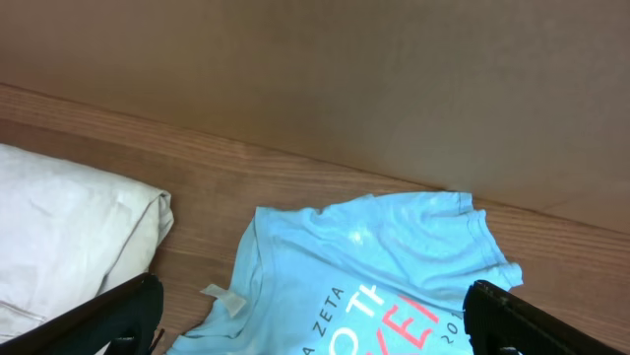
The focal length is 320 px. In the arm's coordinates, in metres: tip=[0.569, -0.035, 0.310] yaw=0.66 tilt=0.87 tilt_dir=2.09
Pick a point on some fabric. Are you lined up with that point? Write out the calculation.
Fabric: pixel (357, 271)
Spot straight below the gripper: (273, 307)
Offset right in the picture: about 0.104 m
Offset up in the picture: about 0.043 m
Picture right, in the arm's axes = (cos(yaw), sin(yaw)) = (cos(0.66), sin(0.66)) = (0.790, 0.613)
Picture up, in the arm's axes = (-sin(yaw), cos(yaw)) = (-0.613, 0.790)
Move = offset right * picture right + offset up * picture up = 0.104 * (0.790, 0.613) + 0.043 * (-0.613, 0.790) = (0.056, 0.098) m
New position = tip + move = (0.569, -0.035) + (0.056, 0.098) = (0.625, 0.063) m
Length of the move = sqrt(0.056^2 + 0.098^2) = 0.113 m
Lined up (within 0.02 m)? 0.113 >= 0.02, so no
